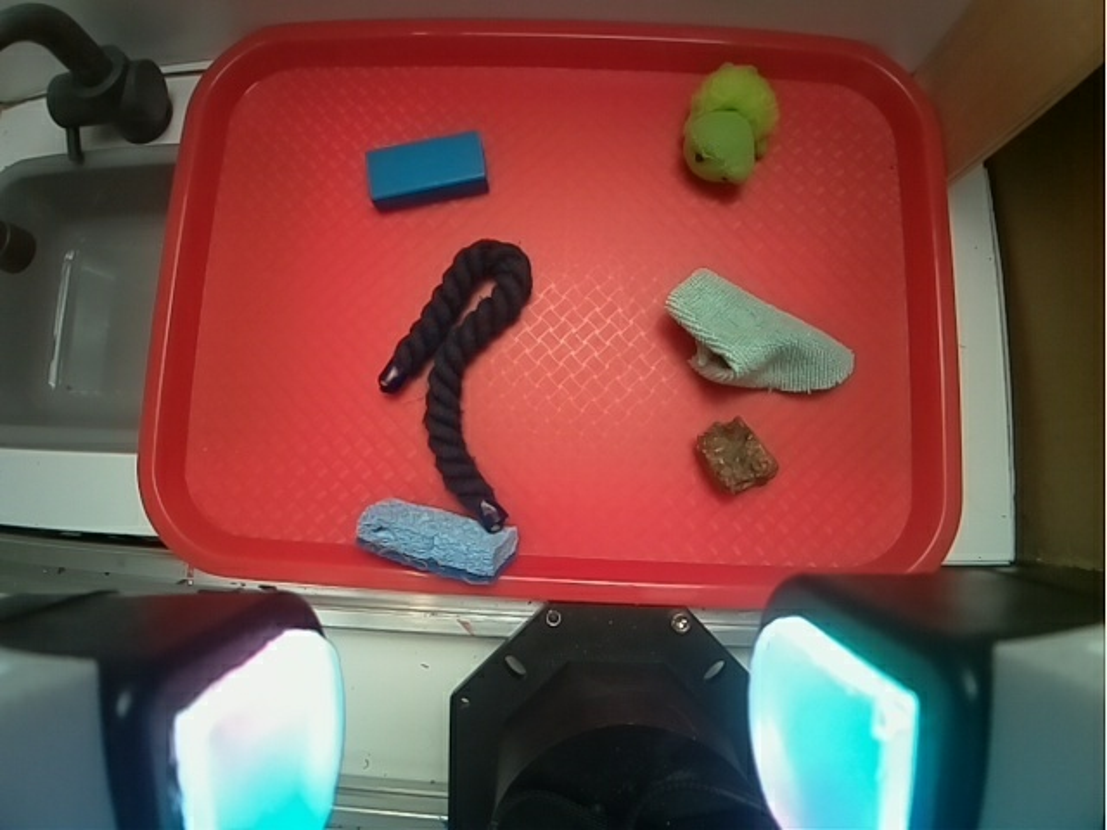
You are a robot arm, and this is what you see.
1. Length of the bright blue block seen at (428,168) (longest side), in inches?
2.4 in
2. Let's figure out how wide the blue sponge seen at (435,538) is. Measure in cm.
2.8 cm
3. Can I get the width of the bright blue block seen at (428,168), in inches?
1.3 in
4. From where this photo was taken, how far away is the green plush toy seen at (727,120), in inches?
10.7 in
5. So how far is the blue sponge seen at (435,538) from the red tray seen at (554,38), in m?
0.264 m
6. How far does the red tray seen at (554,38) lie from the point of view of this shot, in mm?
291 mm
